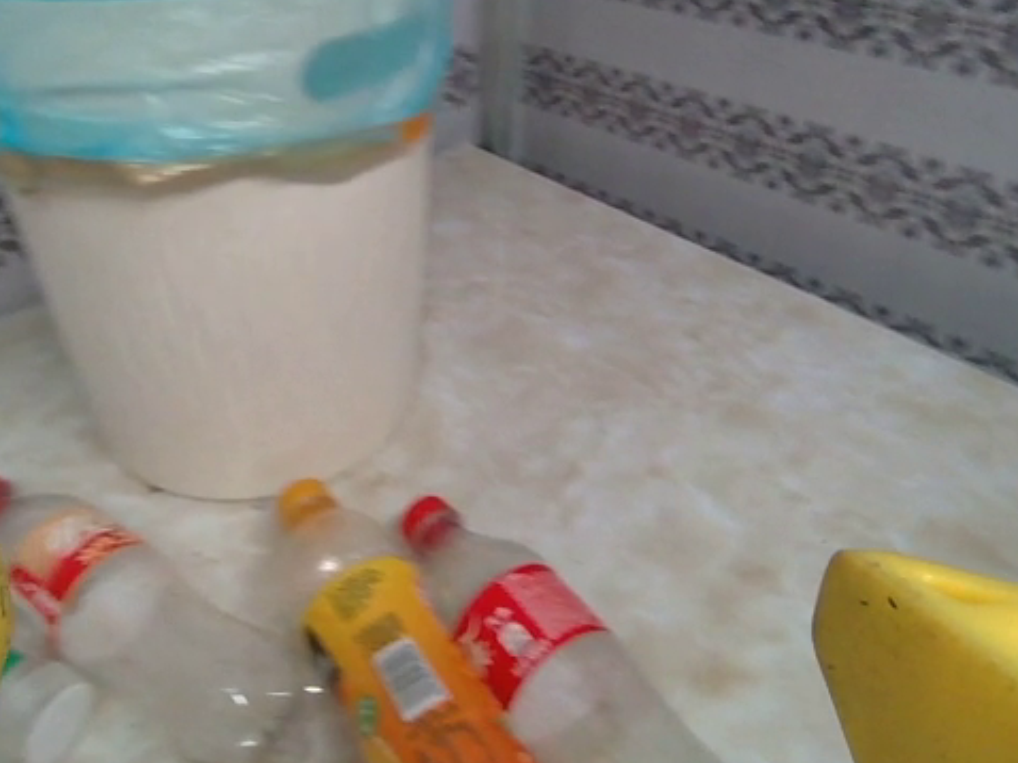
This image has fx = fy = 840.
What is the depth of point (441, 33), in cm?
42.7
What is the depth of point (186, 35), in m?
0.335
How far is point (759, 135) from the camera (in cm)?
72.9
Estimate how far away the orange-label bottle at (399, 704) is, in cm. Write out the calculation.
Actual span ≈ 5.2 cm
Endpoints: (356, 731), (467, 664)
Span in the image = √((467 − 356)² + (731 − 664)²) = 130 px
Depth = focal length × actual span ÷ span in the image = 840 × 5.2 ÷ 130 = 33.6 cm
